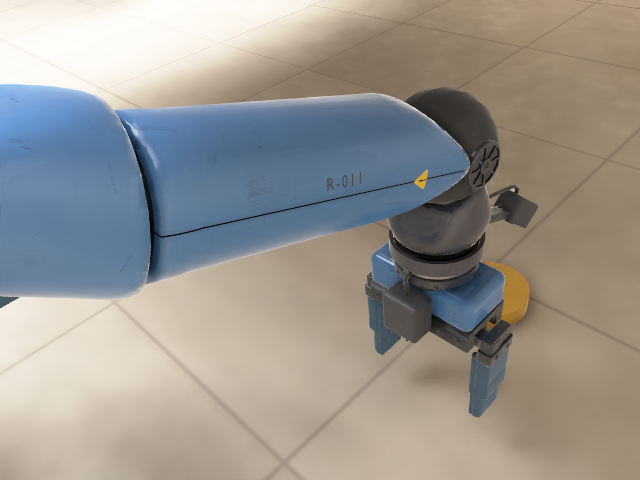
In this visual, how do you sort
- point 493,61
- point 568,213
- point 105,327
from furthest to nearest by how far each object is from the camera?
point 493,61 > point 568,213 > point 105,327

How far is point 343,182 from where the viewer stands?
0.893 feet

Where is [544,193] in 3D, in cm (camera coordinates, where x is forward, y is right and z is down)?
(78.1, 30.9, -6.4)

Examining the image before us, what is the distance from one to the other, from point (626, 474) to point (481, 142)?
0.325 meters

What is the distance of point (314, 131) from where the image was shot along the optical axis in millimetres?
265

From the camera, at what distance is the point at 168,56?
137.1 cm

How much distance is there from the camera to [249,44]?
137.5cm

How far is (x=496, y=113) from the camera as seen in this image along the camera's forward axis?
97.2 centimetres

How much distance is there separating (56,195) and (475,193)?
9.95 inches

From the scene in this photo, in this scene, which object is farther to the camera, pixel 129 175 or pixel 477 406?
pixel 477 406

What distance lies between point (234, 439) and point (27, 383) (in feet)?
0.829

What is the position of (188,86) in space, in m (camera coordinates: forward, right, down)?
(1.213, -0.281, -0.328)

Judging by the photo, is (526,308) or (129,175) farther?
(526,308)

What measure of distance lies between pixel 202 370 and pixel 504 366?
0.313m

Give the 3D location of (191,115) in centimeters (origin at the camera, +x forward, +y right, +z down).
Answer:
(23.9, -5.4, -5.2)

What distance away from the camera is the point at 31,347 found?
0.657 metres

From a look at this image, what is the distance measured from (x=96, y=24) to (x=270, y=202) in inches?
65.06

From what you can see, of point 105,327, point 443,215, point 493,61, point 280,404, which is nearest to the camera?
point 443,215

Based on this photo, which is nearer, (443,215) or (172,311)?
(443,215)

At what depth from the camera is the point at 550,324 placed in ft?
1.970

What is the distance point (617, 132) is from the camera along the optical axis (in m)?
0.883

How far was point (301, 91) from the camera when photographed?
1130mm

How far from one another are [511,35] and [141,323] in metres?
1.009
